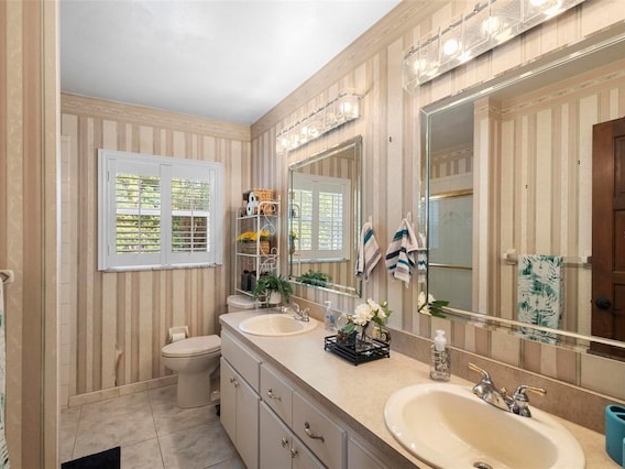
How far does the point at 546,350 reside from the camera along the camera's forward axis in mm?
1072

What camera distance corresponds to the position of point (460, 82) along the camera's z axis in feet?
4.52

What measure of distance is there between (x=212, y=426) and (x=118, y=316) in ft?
4.24

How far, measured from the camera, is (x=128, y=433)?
2311 millimetres

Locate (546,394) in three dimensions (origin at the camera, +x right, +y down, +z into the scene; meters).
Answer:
(0.76, 0.52, 1.04)

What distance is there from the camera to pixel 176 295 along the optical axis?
305 centimetres

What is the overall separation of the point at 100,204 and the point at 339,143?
7.02ft

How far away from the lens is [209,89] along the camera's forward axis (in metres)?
2.57

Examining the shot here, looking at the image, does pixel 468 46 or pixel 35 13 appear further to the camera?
pixel 468 46

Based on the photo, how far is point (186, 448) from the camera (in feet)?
7.05

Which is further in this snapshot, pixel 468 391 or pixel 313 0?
pixel 313 0

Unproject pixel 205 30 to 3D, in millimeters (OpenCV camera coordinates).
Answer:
(-621, -1181, 1837)

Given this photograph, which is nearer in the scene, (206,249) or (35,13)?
(35,13)

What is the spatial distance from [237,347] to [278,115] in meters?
1.95

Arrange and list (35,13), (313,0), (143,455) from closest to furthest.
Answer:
(35,13)
(313,0)
(143,455)

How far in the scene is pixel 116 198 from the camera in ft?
9.18

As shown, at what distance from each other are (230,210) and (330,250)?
156 cm

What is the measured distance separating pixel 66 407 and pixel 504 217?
11.3 ft

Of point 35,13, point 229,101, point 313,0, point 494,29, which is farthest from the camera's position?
point 229,101

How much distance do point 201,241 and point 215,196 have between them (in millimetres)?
475

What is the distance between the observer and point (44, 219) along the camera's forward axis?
100 centimetres

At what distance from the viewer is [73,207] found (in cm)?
265

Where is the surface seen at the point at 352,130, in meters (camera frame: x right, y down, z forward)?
(0.25, -0.65, 1.97)
